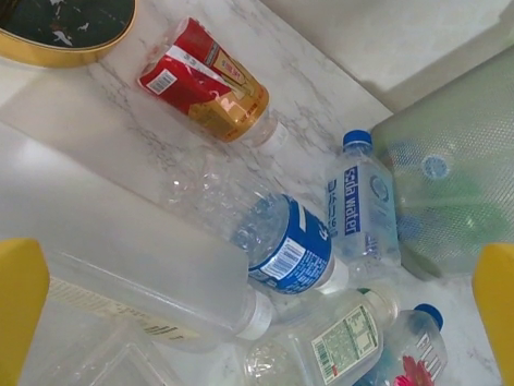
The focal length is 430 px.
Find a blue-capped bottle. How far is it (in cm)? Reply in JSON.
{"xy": [362, 225], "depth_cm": 38.5}
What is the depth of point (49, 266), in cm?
18.7
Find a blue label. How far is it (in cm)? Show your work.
Position in the image: (292, 269)
Opposite edges: (277, 290), (312, 215)
Size in the image = √((312 − 277)² + (290 − 215)²) = 83 px
Physical size ≈ 5.9 cm
Depth = focal length × physical size / size in the image = 430 × 5.9 / 83 = 30.6 cm
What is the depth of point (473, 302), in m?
0.594
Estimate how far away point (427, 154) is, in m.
0.455
